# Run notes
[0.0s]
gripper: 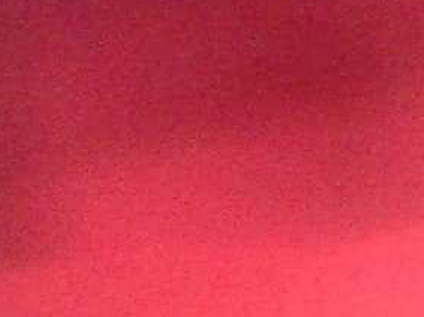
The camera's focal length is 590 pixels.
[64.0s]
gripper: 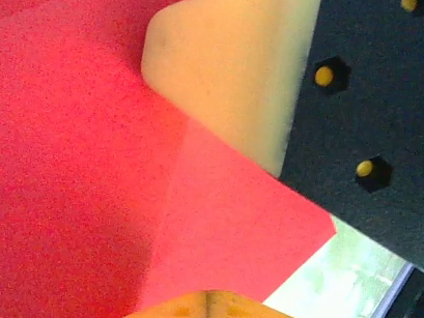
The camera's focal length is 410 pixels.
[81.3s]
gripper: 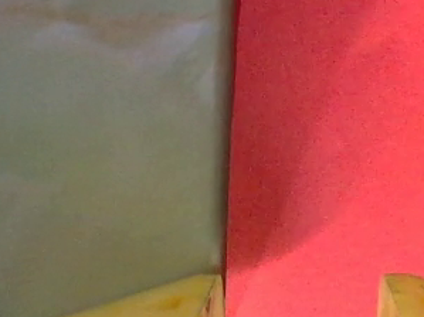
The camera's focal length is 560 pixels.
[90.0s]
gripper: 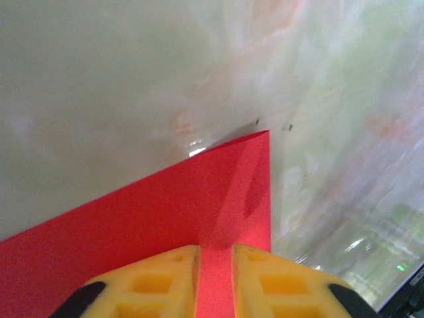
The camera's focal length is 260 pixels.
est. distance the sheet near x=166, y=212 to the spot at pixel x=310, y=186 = 0.071 m
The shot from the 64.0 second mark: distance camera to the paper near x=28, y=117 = 0.074 m
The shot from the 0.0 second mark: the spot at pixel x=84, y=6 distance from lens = 0.104 m
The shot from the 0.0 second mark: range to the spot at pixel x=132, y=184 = 0.114 m
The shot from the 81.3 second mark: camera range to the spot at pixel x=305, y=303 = 0.118 m
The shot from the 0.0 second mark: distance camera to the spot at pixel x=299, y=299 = 0.122 m
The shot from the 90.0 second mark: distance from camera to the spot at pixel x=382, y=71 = 0.111 m
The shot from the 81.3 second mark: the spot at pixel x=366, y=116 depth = 0.102 m
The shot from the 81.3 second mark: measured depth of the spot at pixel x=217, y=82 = 0.078 m
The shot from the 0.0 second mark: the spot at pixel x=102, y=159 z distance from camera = 0.113 m
